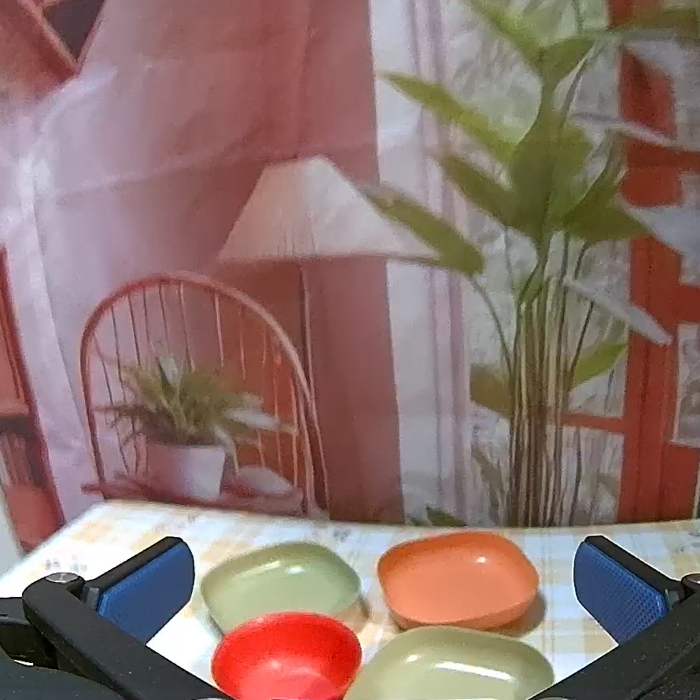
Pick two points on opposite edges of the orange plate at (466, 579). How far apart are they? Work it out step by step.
Real size ~ 15.4 cm
Edge pixels: (379, 580), (538, 580)
Size in pixels = 538 - 379 = 159 px
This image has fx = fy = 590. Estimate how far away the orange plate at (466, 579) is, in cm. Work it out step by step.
Depth = focal length * real size / size in pixels = 590 * 15.4 / 159 = 57.1 cm
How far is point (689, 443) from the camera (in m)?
0.65
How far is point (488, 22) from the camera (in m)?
0.55
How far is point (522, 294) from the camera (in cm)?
64.9
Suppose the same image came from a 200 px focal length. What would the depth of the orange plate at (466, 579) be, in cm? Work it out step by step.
Depth = focal length * real size / size in pixels = 200 * 15.4 / 159 = 19.4 cm
